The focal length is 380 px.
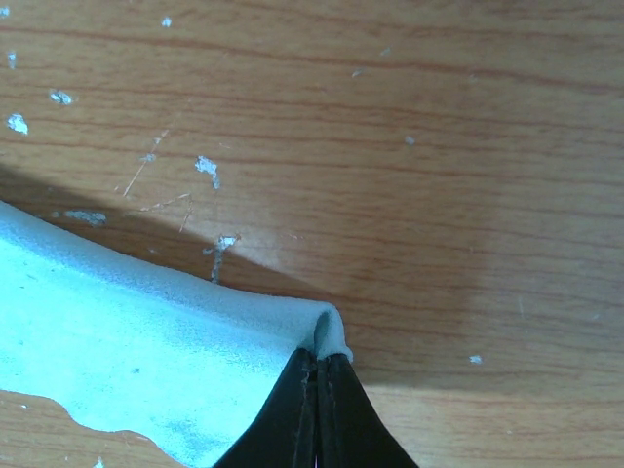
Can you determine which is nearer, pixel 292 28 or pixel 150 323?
pixel 292 28

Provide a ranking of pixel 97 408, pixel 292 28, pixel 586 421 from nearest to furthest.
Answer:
pixel 292 28
pixel 586 421
pixel 97 408

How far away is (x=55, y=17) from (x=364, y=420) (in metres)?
0.096

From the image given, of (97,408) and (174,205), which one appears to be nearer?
(174,205)

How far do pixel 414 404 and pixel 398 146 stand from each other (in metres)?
0.065

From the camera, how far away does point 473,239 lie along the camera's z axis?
0.079m

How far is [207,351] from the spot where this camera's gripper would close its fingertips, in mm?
28

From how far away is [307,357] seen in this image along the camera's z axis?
0.086 meters

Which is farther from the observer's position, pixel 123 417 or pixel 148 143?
pixel 123 417

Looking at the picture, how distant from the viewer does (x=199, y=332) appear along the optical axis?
0.310ft

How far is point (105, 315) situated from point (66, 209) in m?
0.028

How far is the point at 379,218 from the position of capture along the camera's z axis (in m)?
0.080

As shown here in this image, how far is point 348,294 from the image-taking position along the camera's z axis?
0.288ft

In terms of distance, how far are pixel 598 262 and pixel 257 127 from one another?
7.4cm

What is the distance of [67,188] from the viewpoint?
0.293ft

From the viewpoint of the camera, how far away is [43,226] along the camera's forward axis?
92mm

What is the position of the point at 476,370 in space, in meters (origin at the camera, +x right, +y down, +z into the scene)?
(0.039, 0.033, 0.090)

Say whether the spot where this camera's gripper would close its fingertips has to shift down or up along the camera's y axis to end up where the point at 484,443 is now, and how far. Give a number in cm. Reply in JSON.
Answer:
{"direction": "down", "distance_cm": 2.2}

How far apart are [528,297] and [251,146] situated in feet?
0.221

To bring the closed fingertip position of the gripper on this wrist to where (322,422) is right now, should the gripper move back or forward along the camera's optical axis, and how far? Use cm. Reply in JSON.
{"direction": "back", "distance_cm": 2.9}

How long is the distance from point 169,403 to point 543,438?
9.9cm

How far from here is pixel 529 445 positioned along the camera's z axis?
9.5 cm

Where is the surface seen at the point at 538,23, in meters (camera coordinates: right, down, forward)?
(0.038, -0.035, 0.064)

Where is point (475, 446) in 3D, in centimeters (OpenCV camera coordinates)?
(4.2, 5.5, 9.8)

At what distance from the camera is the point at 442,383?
0.093 metres

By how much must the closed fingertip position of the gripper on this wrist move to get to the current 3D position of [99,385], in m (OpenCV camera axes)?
(-0.063, 0.012, 0.013)

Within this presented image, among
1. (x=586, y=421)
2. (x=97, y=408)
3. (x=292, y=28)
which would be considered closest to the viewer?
(x=292, y=28)
